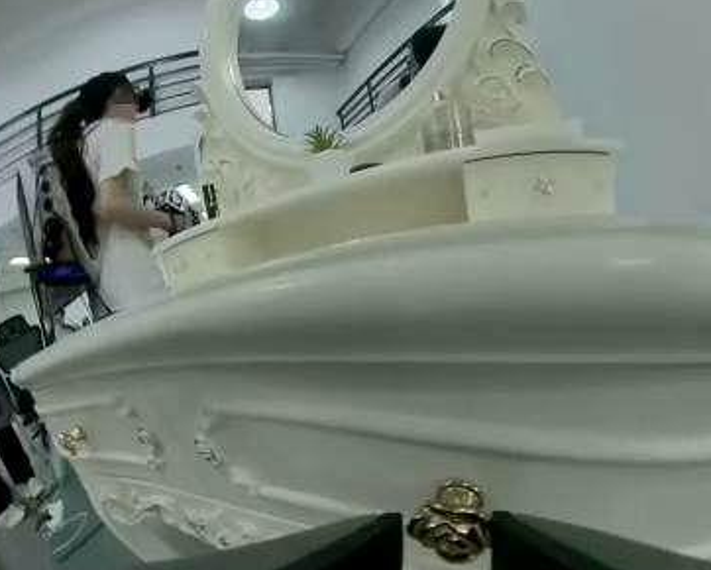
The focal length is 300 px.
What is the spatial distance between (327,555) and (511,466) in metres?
0.07

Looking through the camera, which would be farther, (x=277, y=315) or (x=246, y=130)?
(x=246, y=130)

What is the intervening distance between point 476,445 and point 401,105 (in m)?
0.48

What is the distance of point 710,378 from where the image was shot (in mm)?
43

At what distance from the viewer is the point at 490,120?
382 millimetres

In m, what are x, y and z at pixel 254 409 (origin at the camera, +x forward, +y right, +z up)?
(0.126, -0.047, -0.052)

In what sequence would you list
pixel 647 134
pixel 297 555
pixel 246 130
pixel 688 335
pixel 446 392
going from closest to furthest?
1. pixel 688 335
2. pixel 297 555
3. pixel 446 392
4. pixel 647 134
5. pixel 246 130

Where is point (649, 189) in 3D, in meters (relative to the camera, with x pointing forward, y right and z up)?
(0.359, 0.474, 0.204)

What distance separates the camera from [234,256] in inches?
20.10

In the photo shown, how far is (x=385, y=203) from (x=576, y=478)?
392 millimetres

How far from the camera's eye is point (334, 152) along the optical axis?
0.43 meters

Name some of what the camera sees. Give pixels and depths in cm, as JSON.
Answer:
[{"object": "drawer", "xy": [603, 462], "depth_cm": 6.0}]

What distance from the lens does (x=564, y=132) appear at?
25.7 cm

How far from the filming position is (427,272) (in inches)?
2.37

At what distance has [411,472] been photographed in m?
0.09

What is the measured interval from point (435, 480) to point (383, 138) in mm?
470

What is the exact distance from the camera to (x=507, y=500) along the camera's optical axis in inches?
3.02

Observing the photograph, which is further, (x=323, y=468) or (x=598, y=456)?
(x=323, y=468)
